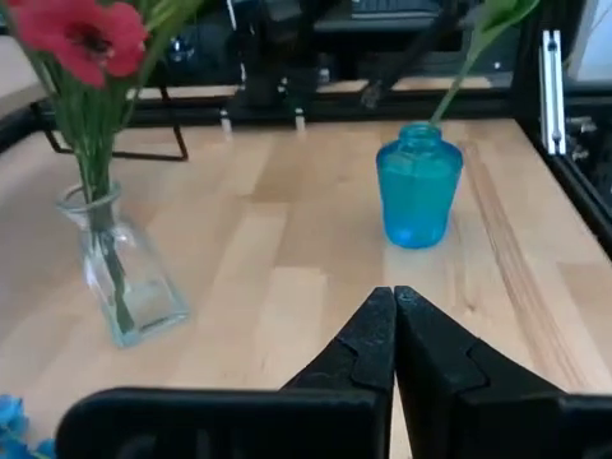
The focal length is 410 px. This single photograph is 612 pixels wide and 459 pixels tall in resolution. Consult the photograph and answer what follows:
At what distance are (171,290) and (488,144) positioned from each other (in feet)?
1.338

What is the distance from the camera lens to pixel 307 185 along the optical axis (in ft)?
1.525

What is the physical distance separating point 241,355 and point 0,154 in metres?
0.540

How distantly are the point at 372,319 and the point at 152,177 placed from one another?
1.591 ft

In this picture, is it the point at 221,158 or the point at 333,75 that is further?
the point at 333,75

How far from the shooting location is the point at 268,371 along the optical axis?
10.91 inches

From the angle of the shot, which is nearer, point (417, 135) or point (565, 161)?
point (417, 135)

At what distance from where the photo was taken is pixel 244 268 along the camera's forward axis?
36.3 cm

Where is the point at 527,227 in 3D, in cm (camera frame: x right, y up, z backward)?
(20.6, 0.2, -36.8)

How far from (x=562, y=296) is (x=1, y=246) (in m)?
0.512

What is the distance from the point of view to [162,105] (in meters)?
0.663

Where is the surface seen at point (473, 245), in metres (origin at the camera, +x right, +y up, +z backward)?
(0.149, -0.014, -0.356)

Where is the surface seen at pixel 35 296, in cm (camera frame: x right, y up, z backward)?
(-22.7, -5.6, -36.3)

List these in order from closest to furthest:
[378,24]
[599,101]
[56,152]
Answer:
[599,101] → [56,152] → [378,24]

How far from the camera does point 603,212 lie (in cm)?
37.0

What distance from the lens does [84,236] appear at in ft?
0.883

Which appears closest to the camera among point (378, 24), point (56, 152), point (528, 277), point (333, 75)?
point (528, 277)

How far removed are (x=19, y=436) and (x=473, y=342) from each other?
0.282 m

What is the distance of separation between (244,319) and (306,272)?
6.7cm

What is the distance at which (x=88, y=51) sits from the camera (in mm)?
150

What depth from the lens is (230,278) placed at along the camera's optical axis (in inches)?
14.01

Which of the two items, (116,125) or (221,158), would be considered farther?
(221,158)

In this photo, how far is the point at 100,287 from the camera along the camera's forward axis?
0.281 m
